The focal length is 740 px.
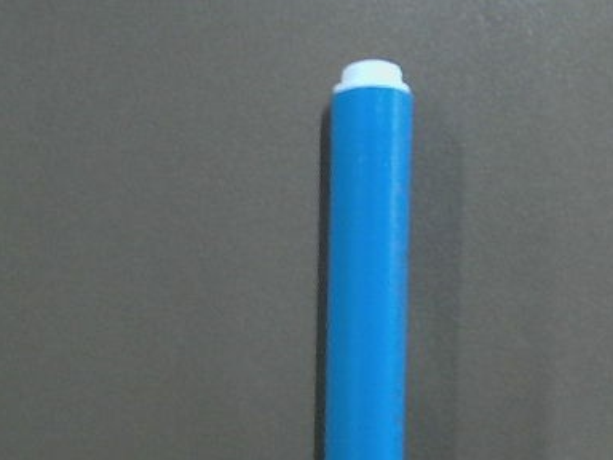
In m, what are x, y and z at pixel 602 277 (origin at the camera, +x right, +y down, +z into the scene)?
(0.062, 0.010, 0.154)

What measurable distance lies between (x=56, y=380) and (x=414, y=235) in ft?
0.26

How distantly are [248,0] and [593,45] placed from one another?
0.07 m

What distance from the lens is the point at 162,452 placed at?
5.89 inches

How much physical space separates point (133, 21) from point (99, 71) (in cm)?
1.2

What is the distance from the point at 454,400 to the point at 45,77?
108 mm

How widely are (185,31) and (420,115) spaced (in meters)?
0.05

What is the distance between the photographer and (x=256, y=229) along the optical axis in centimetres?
15.2

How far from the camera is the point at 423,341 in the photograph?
0.15 metres

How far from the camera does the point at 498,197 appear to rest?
0.505 feet

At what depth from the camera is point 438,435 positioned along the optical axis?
15.1cm

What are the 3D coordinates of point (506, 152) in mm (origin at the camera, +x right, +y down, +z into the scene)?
(42, -16, 154)

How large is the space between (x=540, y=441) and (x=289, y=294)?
2.37 inches

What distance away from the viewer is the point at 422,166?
0.15 m

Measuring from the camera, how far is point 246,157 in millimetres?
153

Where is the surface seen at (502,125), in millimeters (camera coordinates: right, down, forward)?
(41, -22, 155)

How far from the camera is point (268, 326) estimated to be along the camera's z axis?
151mm

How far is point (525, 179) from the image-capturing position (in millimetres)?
154
